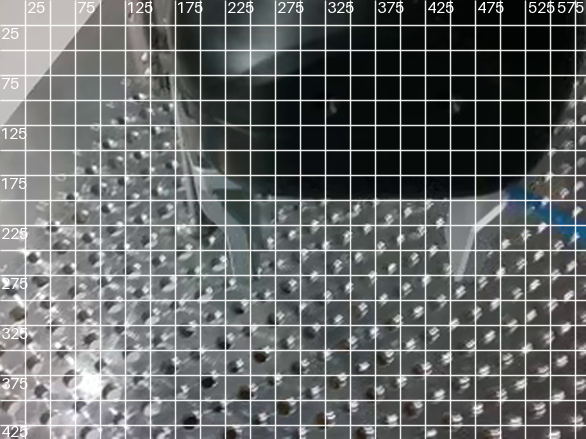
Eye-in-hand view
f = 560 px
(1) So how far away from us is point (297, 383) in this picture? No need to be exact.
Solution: 28 cm
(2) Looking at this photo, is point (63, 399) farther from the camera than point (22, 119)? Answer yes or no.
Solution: no
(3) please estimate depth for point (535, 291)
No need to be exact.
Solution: 31 cm
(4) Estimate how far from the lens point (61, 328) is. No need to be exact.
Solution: 28 cm
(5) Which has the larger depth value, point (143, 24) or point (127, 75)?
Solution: point (127, 75)
